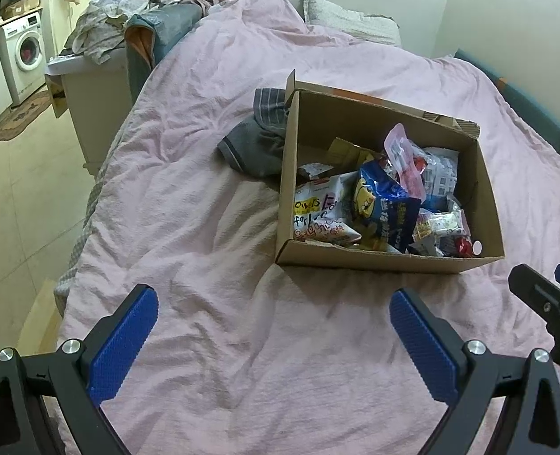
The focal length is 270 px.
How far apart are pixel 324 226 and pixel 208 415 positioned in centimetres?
20.9

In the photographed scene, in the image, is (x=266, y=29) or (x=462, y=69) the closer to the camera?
(x=266, y=29)

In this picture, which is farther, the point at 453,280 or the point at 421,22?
the point at 421,22

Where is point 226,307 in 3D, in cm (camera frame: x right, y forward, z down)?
(-5.2, 25.7, 7.9)

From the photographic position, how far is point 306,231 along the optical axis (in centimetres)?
27.7

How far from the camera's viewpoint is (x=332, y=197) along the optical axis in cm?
27.6

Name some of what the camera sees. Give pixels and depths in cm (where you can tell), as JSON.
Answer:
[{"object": "washing machine", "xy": [26, 49]}, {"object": "open cardboard box", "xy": [365, 256], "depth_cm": 24.2}, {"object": "pink pouch", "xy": [405, 160], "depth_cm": 28.8}, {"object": "blue bag", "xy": [383, 205], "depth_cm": 25.0}]

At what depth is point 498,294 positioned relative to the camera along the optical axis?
0.311 meters

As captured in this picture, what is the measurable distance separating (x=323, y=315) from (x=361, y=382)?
0.082 metres

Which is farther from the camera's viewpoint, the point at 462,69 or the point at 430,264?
the point at 462,69

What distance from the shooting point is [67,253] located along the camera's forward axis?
2.543 feet

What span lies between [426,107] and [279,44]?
1.726 ft

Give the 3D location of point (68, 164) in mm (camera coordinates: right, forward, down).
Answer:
(-1039, 1030, -290)

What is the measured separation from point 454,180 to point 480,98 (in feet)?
2.864

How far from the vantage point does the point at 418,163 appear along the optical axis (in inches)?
12.40

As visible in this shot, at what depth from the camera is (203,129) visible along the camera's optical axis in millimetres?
449

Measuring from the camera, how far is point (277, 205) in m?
0.361

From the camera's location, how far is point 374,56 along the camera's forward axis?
86.0cm
